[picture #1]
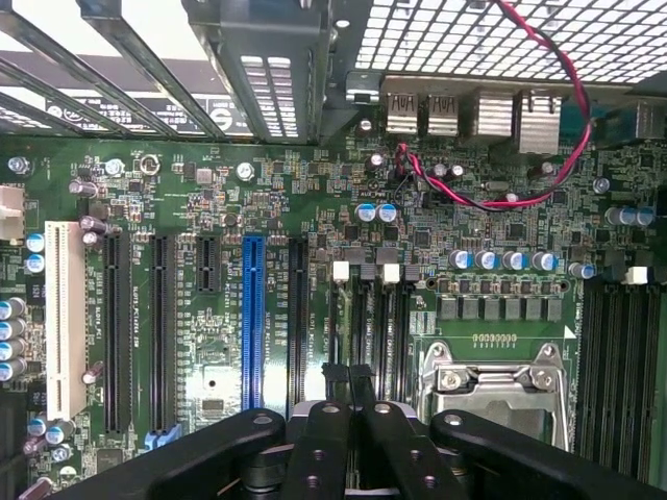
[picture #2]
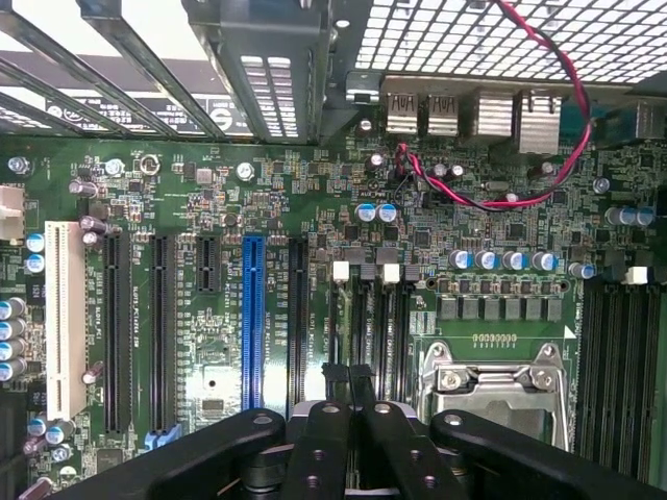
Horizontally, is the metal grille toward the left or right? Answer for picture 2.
right
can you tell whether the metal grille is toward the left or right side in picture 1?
right
